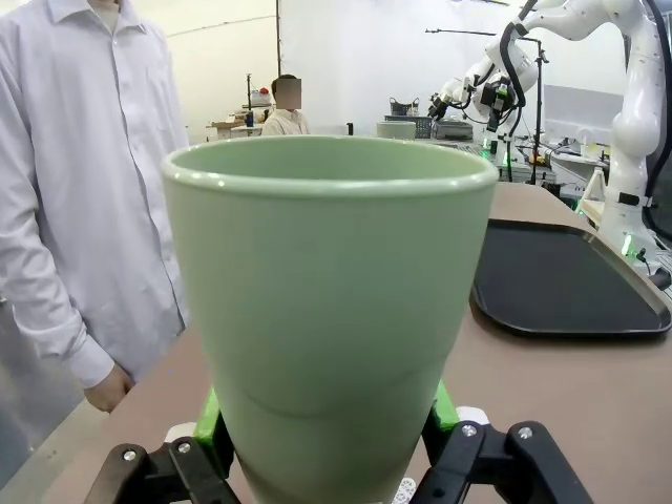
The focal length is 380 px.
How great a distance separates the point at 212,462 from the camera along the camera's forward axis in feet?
0.324

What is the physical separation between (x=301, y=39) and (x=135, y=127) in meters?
2.582

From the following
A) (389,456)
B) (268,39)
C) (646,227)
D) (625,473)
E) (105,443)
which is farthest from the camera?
(268,39)

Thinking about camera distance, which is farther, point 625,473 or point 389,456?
point 625,473

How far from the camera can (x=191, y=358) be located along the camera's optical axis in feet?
1.138

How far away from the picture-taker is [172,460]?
9.0 centimetres

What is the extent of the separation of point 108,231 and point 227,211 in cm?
56.1

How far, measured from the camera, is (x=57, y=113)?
0.423 m

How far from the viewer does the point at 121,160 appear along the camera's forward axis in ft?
1.714

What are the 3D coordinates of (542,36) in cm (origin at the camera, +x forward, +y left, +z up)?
(220.7, -161.3, 169.3)

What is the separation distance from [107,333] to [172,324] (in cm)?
12.2

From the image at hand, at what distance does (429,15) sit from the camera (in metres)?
2.550

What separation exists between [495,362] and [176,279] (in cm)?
54.5

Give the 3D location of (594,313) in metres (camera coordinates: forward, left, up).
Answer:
(0.372, -0.315, -0.063)

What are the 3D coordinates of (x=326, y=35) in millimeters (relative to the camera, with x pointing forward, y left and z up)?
(2614, 22, 1750)

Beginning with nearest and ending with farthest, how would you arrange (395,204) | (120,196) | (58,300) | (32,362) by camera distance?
1. (395,204)
2. (58,300)
3. (120,196)
4. (32,362)

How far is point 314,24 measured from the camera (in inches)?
101.85

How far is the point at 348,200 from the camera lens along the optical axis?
0.195 ft

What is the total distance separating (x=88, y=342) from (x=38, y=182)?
262 mm

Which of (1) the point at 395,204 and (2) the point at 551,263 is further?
(2) the point at 551,263

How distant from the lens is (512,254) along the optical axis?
1.767 ft

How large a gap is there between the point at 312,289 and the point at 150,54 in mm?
701

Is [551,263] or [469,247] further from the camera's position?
[551,263]
